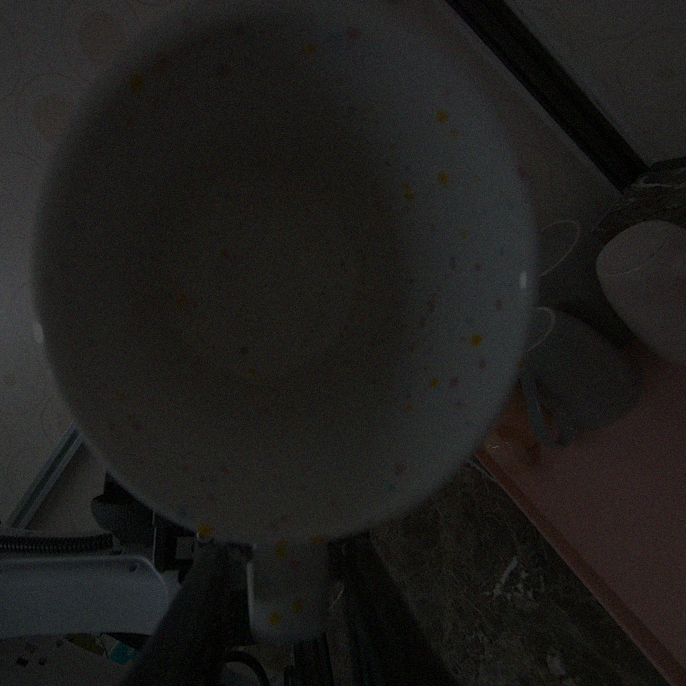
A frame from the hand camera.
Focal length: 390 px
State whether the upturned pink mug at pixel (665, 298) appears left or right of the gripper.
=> Right.
